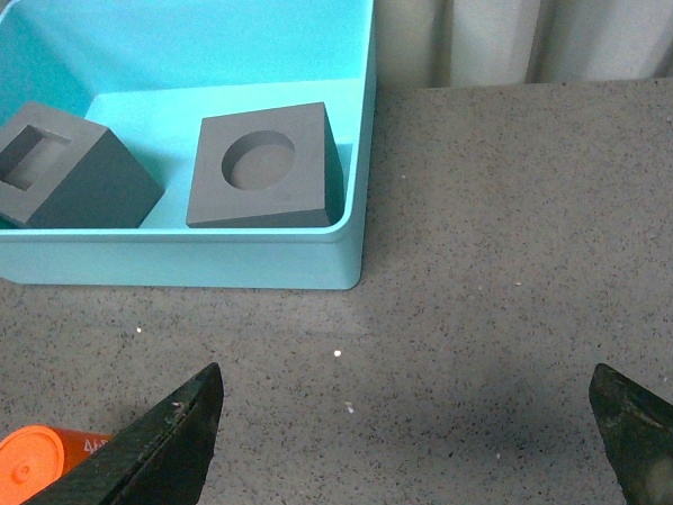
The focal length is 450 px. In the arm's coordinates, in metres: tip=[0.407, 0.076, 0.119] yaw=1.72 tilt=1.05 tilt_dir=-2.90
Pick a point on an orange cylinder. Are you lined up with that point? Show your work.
Orange cylinder: pixel (38, 454)
Where the gripper would land, going straight down: (424, 474)
Gap right in the image ≈ -0.196 m
Gap up in the image ≈ 0.001 m
Image right, in the arm's axes = (cos(yaw), sin(yaw)) = (cos(1.72), sin(1.72)) = (-0.149, 0.989)
Image up, in the arm's axes = (-sin(yaw), cos(yaw)) = (-0.989, -0.149)
Move = gap right × image right + gap up × image up = -0.196 × (-0.149, 0.989) + 0.001 × (-0.989, -0.149) = (0.028, -0.194) m
Goal = tip + move = (0.407, 0.076) + (0.028, -0.194) = (0.435, -0.118) m
Distance to move = √(0.028² + (-0.194)²) = 0.196 m
Lined up (within 0.02 m)? 0.196 ≥ 0.02, so no
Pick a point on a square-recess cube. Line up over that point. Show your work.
Square-recess cube: pixel (69, 174)
Where the gripper would land, going straight down: (424, 474)
Gap right in the image ≈ -0.234 m
Gap up in the image ≈ 0.185 m
Image right, in the arm's axes = (cos(yaw), sin(yaw)) = (cos(1.72), sin(1.72)) = (-0.149, 0.989)
Image up, in the arm's axes = (-sin(yaw), cos(yaw)) = (-0.989, -0.149)
Move = gap right × image right + gap up × image up = -0.234 × (-0.149, 0.989) + 0.185 × (-0.989, -0.149) = (-0.148, -0.259) m
Goal = tip + move = (0.407, 0.076) + (-0.148, -0.259) = (0.259, -0.183) m
Distance to move = √((-0.148)² + (-0.259)²) = 0.298 m
Lined up before moving (within 0.02 m)? 0.298 ≥ 0.02, so no
